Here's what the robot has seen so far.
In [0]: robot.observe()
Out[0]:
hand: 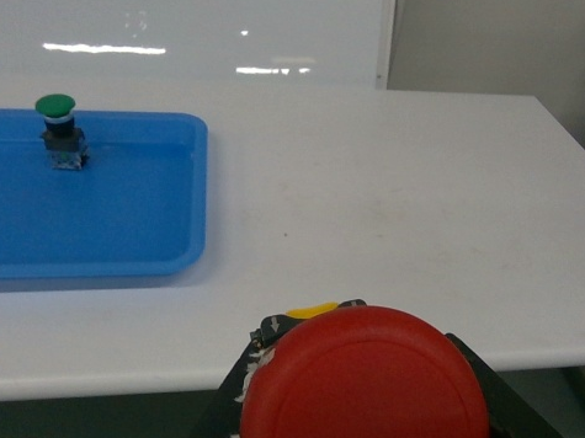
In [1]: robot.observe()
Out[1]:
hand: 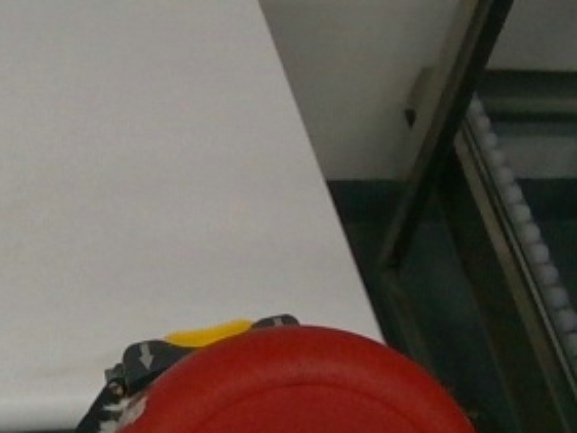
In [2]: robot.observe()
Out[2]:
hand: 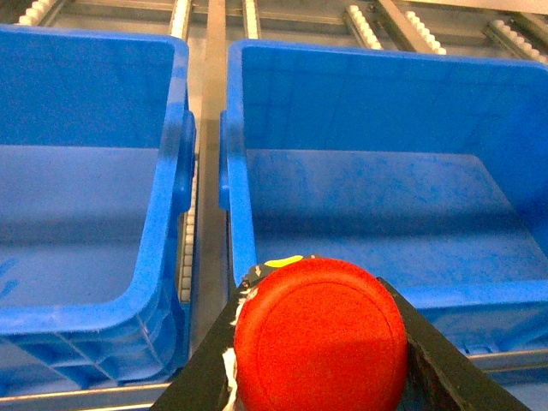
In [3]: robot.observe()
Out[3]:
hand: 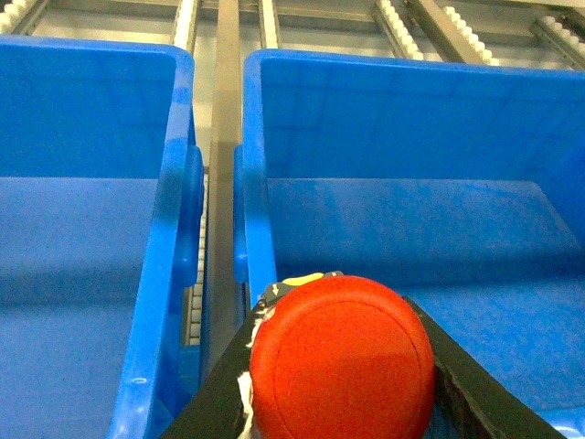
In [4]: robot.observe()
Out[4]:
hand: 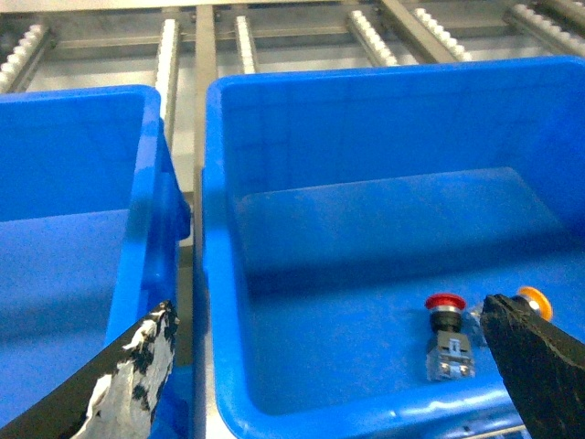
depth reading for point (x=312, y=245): 43.6 cm
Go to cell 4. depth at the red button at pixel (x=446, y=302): 35.7 cm
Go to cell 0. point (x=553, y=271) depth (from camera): 52.0 cm
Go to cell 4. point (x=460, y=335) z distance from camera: 33.2 cm
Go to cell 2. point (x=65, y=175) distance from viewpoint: 43.4 cm
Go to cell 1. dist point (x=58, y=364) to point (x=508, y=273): 84.3 cm
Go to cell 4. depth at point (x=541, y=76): 41.6 cm
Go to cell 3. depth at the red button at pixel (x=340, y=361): 6.8 cm
